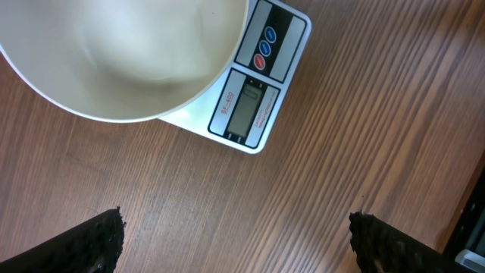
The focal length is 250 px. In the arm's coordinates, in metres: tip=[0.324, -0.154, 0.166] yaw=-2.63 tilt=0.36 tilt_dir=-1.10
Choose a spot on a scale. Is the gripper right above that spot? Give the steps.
Scale: at (231, 114)
Where the gripper would land: (239, 152)
Gap right in the picture ≈ -0.010 m
Gap up in the picture ≈ 0.042 m
Picture right, in the arm's axes = (cos(yaw), sin(yaw)) = (cos(-2.63), sin(-2.63)) = (-0.872, -0.490)
Picture up, in the arm's axes = (-sin(yaw), cos(yaw)) = (0.490, -0.872)
Move = gap right × picture right + gap up × picture up = -0.010 × (-0.872, -0.490) + 0.042 × (0.490, -0.872) = (0.029, -0.032) m
New position = tip + move = (0.324, -0.154) + (0.029, -0.032) = (0.353, -0.186) m
Distance to move = √(0.029² + (-0.032)²) = 0.043 m
Lined up (within 0.02 m)? 0.043 ≥ 0.02, so no
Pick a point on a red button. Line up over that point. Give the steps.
Red button: at (260, 63)
Where the gripper would land: (239, 152)
Gap right in the picture ≈ 0.020 m
Gap up in the picture ≈ 0.094 m
Picture right, in the arm's axes = (cos(yaw), sin(yaw)) = (cos(-2.63), sin(-2.63)) = (-0.872, -0.490)
Picture up, in the arm's axes = (-sin(yaw), cos(yaw)) = (0.490, -0.872)
Move = gap right × picture right + gap up × picture up = 0.020 × (-0.872, -0.490) + 0.094 × (0.490, -0.872) = (0.029, -0.092) m
New position = tip + move = (0.324, -0.154) + (0.029, -0.092) = (0.353, -0.246) m
Distance to move = √(0.029² + (-0.092)²) = 0.096 m
Already lined up (within 0.02 m)? 0.096 ≥ 0.02, so no
